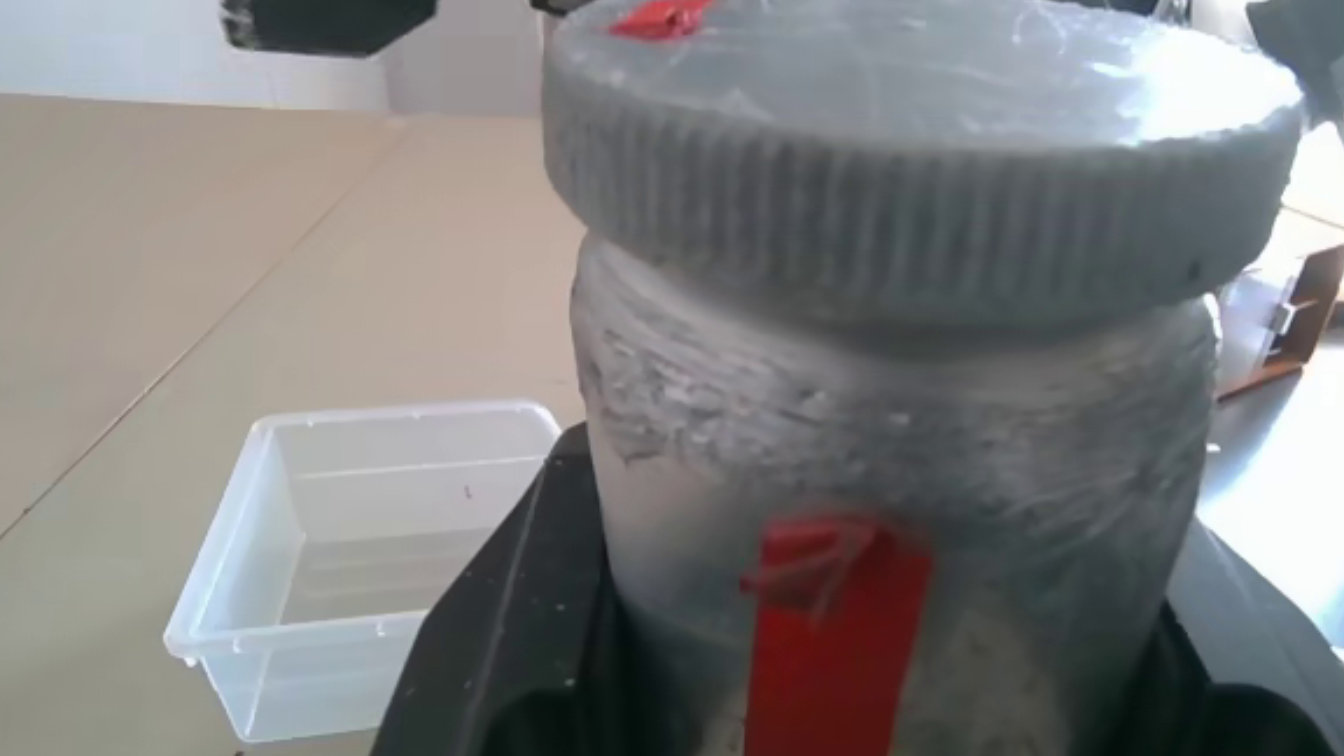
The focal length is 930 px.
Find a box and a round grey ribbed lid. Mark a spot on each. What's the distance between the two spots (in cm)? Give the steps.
Box: pixel (353, 512), depth ≈ 30.5 cm
Round grey ribbed lid: pixel (1137, 178), depth ≈ 5.5 cm
Gap across the image ≈ 16.3 cm
Depth gap = 30.5 − 5.5 = 25.0 cm
Total distance = √(gap across the image² + depth gap²) = √(16.3² + 25.0²) = 29.8 cm
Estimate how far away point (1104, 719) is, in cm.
6.7
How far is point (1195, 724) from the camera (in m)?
0.06
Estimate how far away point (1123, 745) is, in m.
0.07
